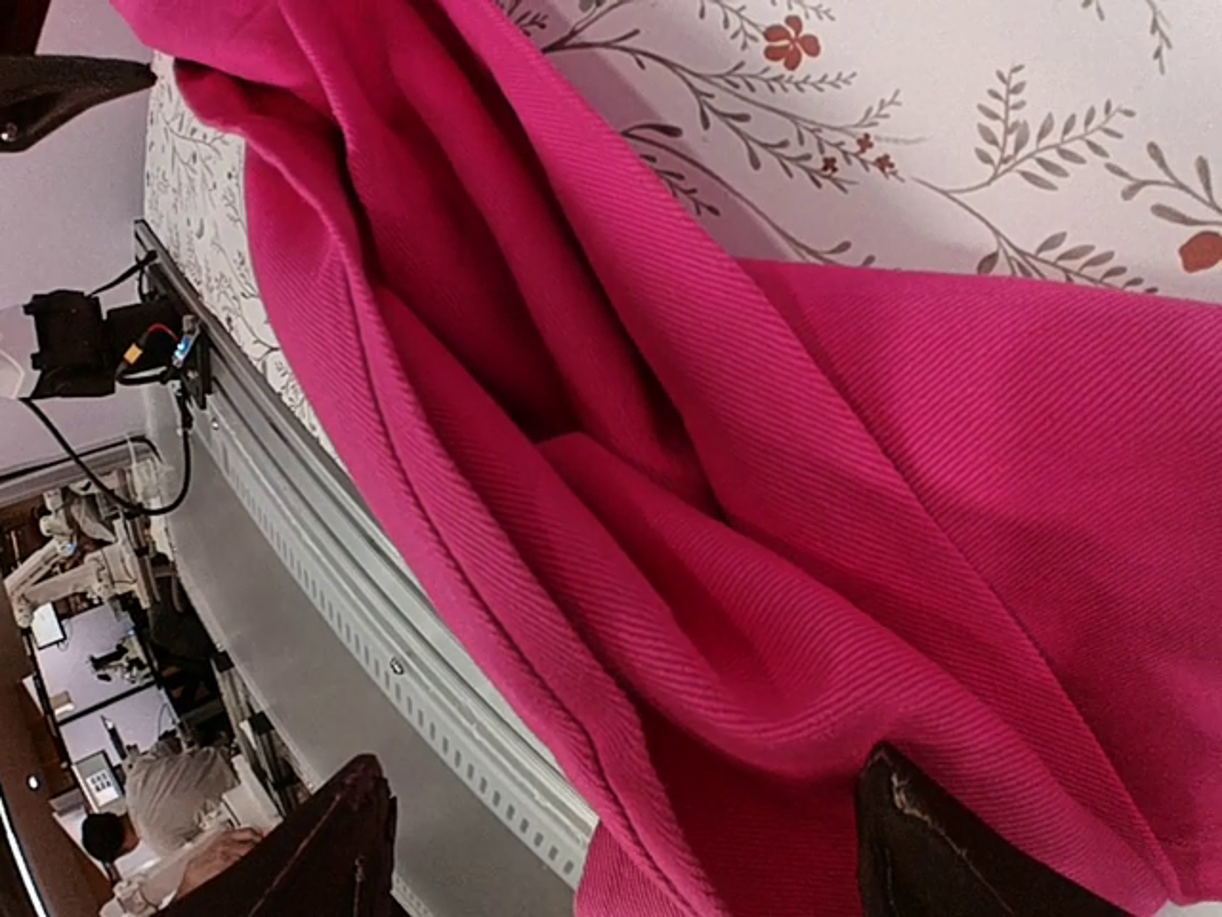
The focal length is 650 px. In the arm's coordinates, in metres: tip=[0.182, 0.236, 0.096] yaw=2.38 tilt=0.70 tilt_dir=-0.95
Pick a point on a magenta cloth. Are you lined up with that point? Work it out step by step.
Magenta cloth: pixel (753, 524)
Spot straight below the gripper: (623, 787)
Error right in the picture ~ -0.007 m, ignoring height (the point only appears right of the landing spot because of the viewpoint)
Error up in the picture ~ 0.025 m
Picture right, in the arm's axes = (cos(yaw), sin(yaw)) = (cos(2.38), sin(2.38)) = (-0.724, 0.690)
Picture up, in the arm's axes = (-sin(yaw), cos(yaw)) = (-0.690, -0.724)
Move = error right * picture right + error up * picture up = -0.007 * (-0.724, 0.690) + 0.025 * (-0.690, -0.724) = (-0.012, -0.023) m
New position = tip + move = (0.182, 0.236) + (-0.012, -0.023) = (0.170, 0.213) m
Distance to move = sqrt((-0.012)**2 + (-0.023)**2) = 0.026 m
Lined up (within 0.02 m)? 0.026 >= 0.02, so no
